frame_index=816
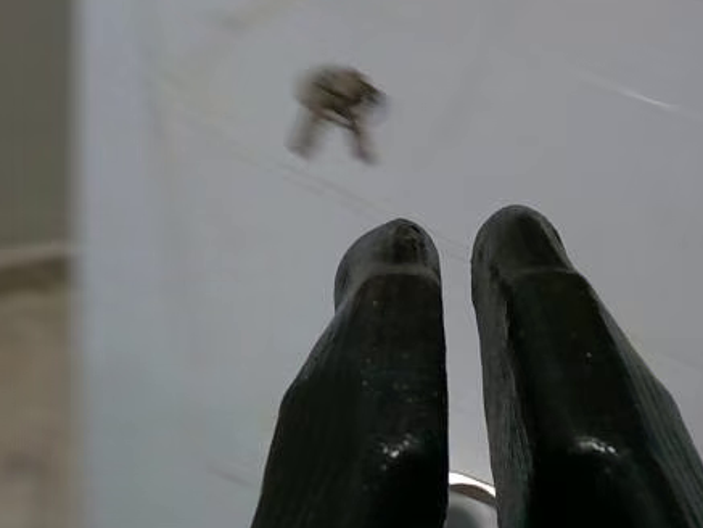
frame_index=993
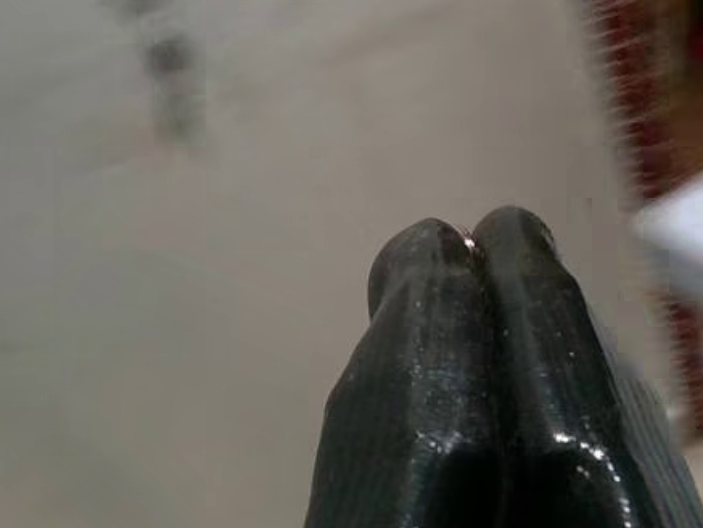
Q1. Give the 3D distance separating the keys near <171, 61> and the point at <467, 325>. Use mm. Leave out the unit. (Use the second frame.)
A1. 739

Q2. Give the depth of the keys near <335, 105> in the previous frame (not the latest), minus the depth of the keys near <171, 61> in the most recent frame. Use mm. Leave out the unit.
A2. -489

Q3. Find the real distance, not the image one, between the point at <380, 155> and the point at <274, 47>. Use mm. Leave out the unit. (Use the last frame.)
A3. 181

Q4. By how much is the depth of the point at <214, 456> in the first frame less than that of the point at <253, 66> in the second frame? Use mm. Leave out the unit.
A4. 605

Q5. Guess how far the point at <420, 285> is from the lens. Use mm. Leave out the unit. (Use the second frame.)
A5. 72

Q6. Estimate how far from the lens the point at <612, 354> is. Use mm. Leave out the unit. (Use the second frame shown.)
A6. 66

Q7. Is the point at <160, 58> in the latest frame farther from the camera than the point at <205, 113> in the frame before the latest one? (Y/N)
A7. Y

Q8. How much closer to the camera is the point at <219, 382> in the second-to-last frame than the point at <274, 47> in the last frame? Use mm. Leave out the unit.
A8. 593

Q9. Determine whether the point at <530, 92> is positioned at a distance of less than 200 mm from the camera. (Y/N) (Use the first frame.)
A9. N

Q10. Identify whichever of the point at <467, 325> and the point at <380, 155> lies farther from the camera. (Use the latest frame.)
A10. point at <380, 155>

